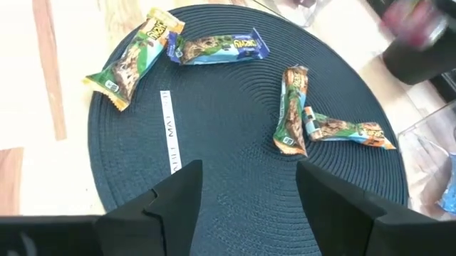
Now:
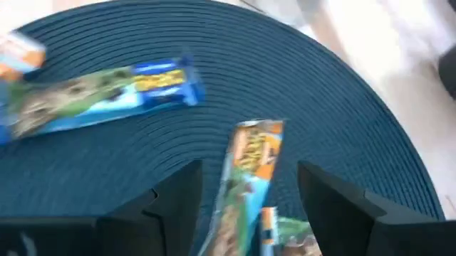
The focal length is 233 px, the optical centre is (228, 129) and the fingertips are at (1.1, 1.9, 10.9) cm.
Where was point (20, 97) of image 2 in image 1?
[182, 43]
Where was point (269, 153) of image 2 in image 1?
[304, 82]
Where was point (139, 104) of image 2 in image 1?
[237, 54]
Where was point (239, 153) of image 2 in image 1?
[291, 80]
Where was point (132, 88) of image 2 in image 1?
[233, 45]
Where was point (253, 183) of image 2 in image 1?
[300, 93]
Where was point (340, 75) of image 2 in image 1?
[329, 54]
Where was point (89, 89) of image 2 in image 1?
[214, 43]
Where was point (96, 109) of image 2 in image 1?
[219, 53]
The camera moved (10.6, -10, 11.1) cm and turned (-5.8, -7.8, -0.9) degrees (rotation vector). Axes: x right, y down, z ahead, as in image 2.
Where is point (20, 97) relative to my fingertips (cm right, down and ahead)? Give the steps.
Same point in image 1: (182, 43)
Lens distortion: small
Corrected for the turn = (182, 43) rotated by (5.8, 7.8, 0.9) degrees = (215, 16)
Parallax in x = 215 − 20 = 195 px
Pixels from centre = 215 − 228 = -13 px
Depth = (focal length × move right − pixels from centre × move ahead) ÷ parallax = (233 × 10.6 − (-13) × 11.1) ÷ 195 = (2469.8 − (-144.3)) ÷ 195 = 2614.1 ÷ 195 = 13.4 cm
Right of the camera ≈ -12.1 cm
Down from the camera ≈ -1.9 cm
Offset = (right, down, depth) − fingertips = (-12.1, -1.9, 13.4) − (1.1, 1.9, 10.9) = (-13.2, -3.8, 2.5) cm
Would closing now pinch that exact spot? no
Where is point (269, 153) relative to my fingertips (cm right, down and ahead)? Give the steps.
Same point in image 1: (304, 82)
Lens distortion: small
Corrected for the turn = (304, 82) rotated by (5.8, 7.8, 0.9) degrees = (345, 55)
Parallax in y = 55 − 153 = -98 px
Pixels from centre = 55 − 129 = -74 px
Depth = (focal length × move down − pixels from centre × move ahead) ÷ parallax = (233 × (-10) − (-74) × 11.1) ÷ (-98) = (-2330 − (-821.4)) ÷ (-98) = -1508.6 ÷ (-98) = 15.4 cm
Right of the camera = (x − centre x) × depth ÷ focal length = (269 − 228) × 15.4 ÷ 233 = 2.7 cm
Down from the camera = (y − centre y) × depth ÷ focal length = (153 − 129) × 15.4 ÷ 233 = 1.6 cm
Offset = (right, down, depth) − fingertips = (2.7, 1.6, 15.4) − (1.1, 1.9, 10.9) = (1.6, -0.3, 4.5) cm
Would closing now pinch that exact spot? no
